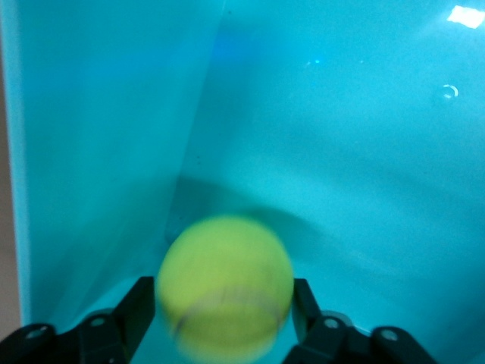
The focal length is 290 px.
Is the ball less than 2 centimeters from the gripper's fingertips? No.
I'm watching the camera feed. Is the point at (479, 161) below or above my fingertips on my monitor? Above.
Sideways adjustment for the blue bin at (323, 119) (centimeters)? Right: 5.2 centimeters.
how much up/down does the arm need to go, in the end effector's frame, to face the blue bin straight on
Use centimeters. Up: 9.3 centimeters.
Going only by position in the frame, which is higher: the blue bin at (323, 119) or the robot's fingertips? The blue bin at (323, 119).
